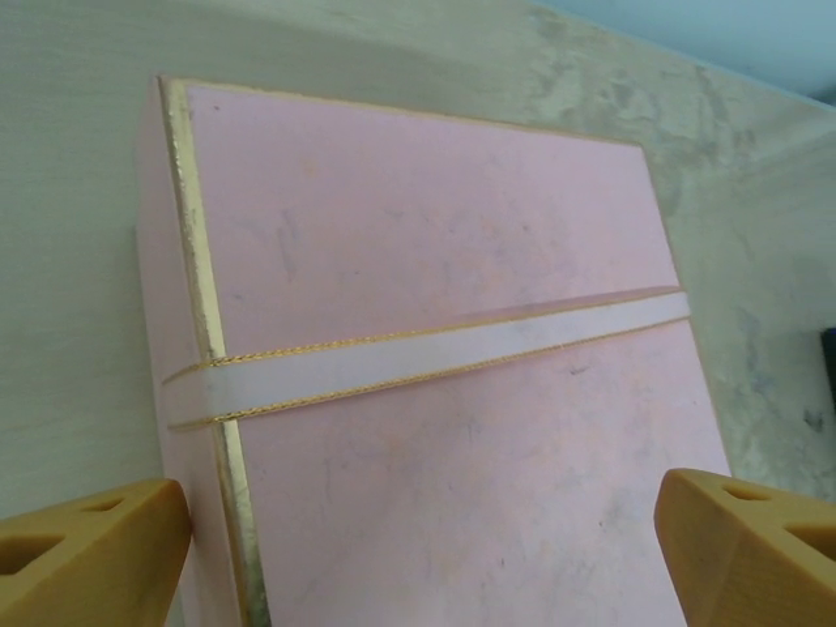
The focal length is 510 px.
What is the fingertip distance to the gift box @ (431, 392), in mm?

20

